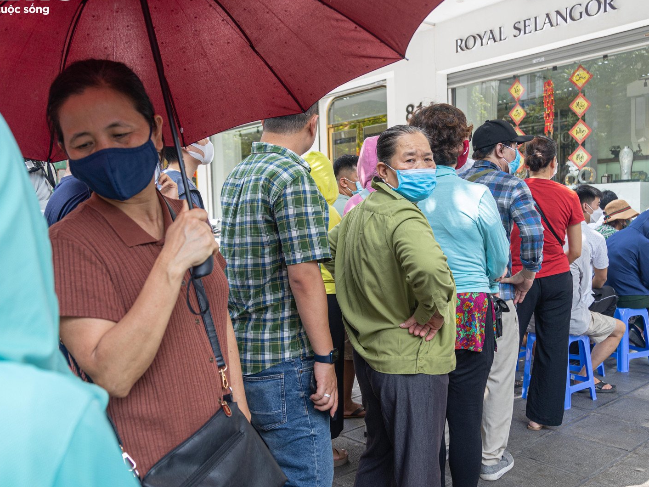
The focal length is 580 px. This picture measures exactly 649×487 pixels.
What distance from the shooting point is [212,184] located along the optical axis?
17172mm

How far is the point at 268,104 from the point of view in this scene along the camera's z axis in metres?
2.15

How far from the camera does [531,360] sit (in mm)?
4947

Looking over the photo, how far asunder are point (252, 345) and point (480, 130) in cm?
229

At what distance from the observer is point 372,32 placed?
1.98m

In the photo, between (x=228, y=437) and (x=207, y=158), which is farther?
(x=207, y=158)

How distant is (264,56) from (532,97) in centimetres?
940

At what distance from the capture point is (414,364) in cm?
244

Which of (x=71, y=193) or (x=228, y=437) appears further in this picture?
(x=71, y=193)

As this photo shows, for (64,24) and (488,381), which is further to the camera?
(488,381)

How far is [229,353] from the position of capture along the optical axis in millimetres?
1736

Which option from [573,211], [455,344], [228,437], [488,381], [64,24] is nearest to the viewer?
[228,437]

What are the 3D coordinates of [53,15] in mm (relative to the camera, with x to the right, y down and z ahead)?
(-810, -680, 1762)

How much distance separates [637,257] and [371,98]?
26.9ft

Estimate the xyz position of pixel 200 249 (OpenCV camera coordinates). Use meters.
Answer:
(-0.30, 0.01, 1.42)

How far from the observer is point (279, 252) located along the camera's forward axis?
2.31m

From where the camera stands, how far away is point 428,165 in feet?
8.79

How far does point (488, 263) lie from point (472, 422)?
83 centimetres

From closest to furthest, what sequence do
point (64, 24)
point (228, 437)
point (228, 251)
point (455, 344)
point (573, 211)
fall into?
point (228, 437) < point (64, 24) < point (228, 251) < point (455, 344) < point (573, 211)

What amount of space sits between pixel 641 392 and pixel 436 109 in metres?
3.46

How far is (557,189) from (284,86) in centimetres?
274

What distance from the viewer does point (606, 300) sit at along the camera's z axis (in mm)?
5390

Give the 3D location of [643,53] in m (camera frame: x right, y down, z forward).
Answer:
(4.89, -2.91, 8.80)
